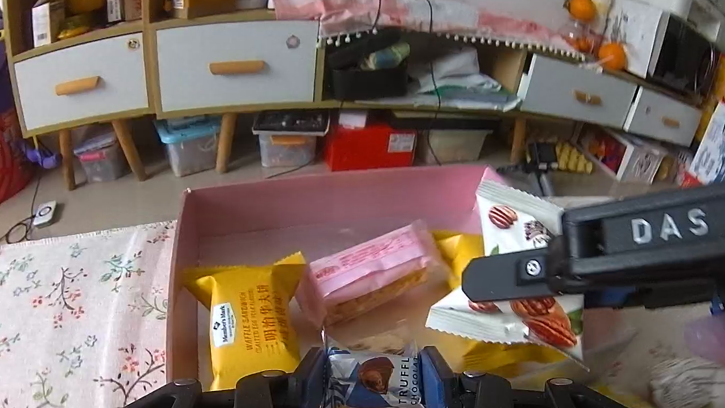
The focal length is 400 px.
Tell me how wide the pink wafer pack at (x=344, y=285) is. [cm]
3.9 cm
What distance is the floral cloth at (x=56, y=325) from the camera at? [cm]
20.6 cm
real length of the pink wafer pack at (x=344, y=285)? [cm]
9.0 cm
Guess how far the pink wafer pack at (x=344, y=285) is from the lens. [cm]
22.7 cm
